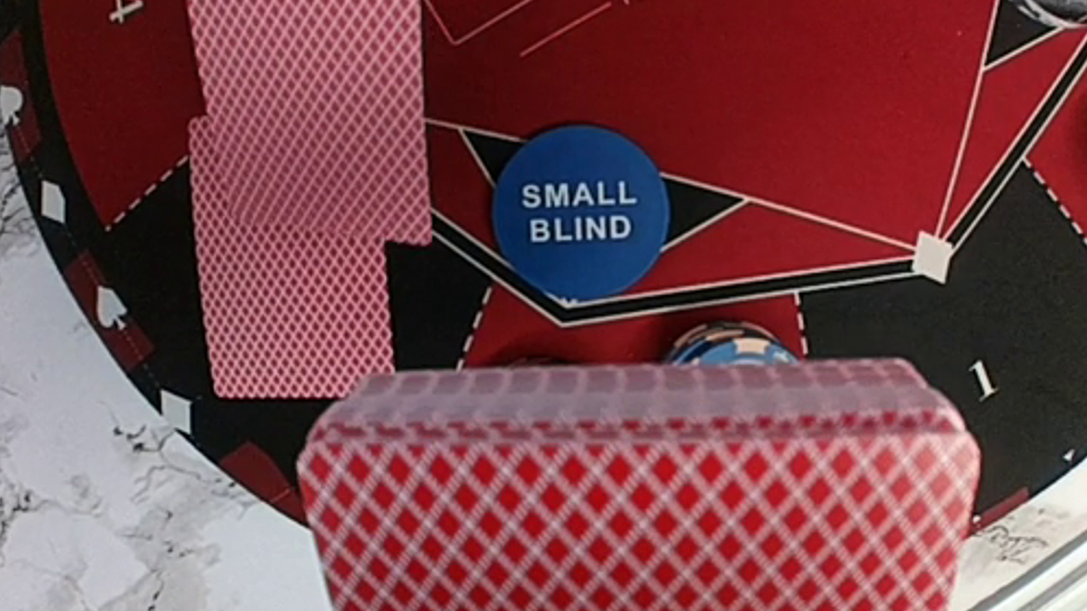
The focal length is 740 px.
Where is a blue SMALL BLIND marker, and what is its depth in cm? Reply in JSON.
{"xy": [581, 214], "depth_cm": 20.0}
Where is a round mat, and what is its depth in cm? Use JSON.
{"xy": [799, 134], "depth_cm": 20.1}
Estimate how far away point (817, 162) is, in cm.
20.3
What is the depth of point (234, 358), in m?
0.208
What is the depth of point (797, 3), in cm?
19.1
